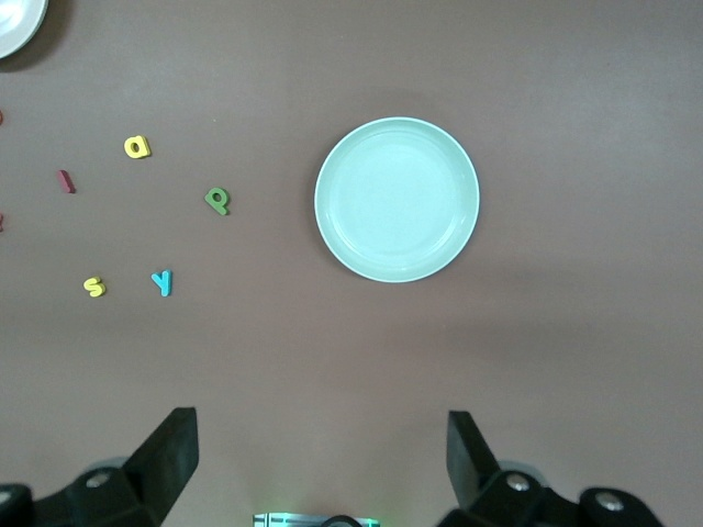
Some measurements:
Measured from the camera, the green plate @ (397, 200) is 530 mm away.
From where the picture was taken, the surface at (222, 22) is about 483 mm away.
The distance of the surface at (538, 301) from the green plate @ (397, 200) is about 237 mm.
